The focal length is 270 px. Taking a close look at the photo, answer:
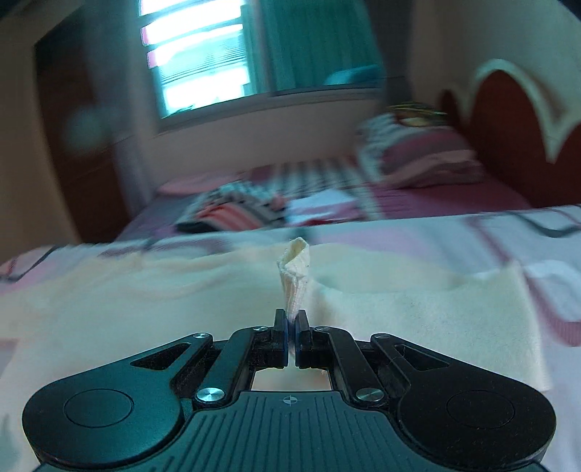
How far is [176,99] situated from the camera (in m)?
1.694

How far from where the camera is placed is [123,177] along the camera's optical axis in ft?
5.422

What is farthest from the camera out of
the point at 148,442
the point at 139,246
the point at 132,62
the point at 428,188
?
the point at 132,62

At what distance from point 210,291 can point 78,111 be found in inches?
92.02

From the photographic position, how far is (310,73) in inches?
62.16

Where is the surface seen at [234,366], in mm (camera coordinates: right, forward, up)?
(-15, 68, -32)

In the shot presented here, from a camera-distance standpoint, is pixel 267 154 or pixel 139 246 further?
pixel 267 154

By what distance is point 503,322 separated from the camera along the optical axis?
159mm

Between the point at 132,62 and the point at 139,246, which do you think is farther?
the point at 132,62

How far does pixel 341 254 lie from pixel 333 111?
1.617 meters

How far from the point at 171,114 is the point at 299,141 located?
980 mm

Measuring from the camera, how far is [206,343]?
82mm

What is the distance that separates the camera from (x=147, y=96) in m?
1.557

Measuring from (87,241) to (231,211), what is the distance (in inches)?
86.14

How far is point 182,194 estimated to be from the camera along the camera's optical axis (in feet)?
5.008

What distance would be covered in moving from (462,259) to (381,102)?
165.2 cm

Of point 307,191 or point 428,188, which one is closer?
point 428,188

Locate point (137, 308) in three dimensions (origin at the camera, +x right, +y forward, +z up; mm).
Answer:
(-154, 240, -60)

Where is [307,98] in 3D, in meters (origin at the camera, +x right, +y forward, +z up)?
(0.123, 1.556, 0.977)

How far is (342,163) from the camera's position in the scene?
1542mm

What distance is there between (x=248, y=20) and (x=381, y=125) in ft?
3.959

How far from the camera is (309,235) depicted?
32.6cm

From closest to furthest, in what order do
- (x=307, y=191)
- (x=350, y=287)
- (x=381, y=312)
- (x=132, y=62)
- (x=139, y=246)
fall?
(x=381, y=312)
(x=350, y=287)
(x=139, y=246)
(x=307, y=191)
(x=132, y=62)
